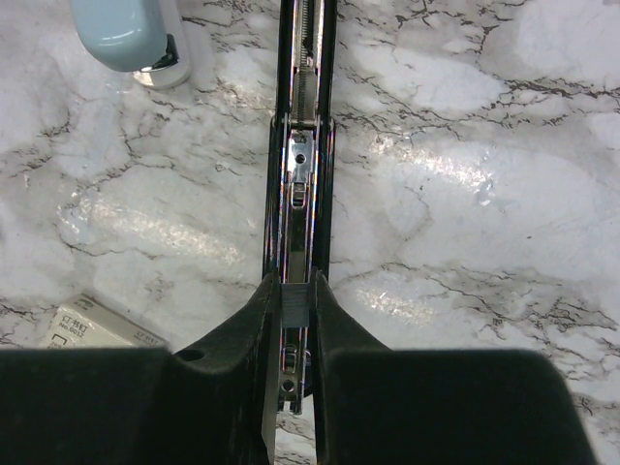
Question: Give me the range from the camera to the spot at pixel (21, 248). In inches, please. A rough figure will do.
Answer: 8 inches.

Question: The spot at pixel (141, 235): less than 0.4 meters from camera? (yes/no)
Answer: Yes.

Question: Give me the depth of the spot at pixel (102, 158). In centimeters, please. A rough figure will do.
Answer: 19 centimeters.

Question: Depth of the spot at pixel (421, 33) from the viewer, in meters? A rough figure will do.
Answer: 0.18 meters.

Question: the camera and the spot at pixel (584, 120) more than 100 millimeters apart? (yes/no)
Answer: Yes.

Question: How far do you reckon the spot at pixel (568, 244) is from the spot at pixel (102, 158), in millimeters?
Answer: 247 millimeters.

